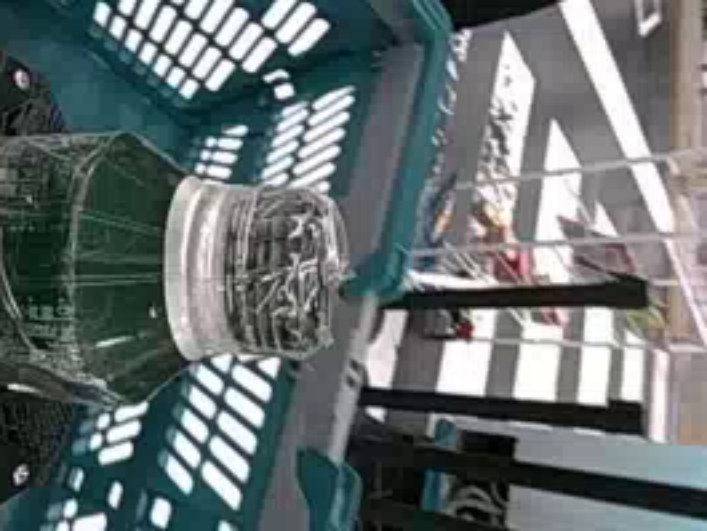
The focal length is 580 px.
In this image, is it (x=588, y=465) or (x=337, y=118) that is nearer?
(x=337, y=118)

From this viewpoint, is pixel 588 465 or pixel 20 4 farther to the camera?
pixel 588 465

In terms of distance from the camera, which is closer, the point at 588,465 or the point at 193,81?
the point at 193,81

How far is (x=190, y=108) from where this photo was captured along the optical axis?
468 mm

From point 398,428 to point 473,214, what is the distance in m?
0.767

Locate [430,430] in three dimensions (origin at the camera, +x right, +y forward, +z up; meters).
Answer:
(0.262, 2.068, -0.580)

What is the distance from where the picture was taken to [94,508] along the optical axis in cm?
33.0

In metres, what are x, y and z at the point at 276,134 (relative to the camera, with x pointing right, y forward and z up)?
(-0.055, 0.401, 0.091)

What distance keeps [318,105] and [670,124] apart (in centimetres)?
592.2

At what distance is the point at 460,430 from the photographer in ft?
6.725

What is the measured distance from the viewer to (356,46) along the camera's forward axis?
373 millimetres

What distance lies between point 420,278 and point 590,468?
804 mm

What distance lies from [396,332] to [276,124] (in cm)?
195.6

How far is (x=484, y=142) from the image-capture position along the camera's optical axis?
243.3 cm

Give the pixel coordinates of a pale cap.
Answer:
[257, 270]

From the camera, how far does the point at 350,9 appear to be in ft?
1.125

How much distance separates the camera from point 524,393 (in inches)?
118.08

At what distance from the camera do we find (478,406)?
158.2 centimetres
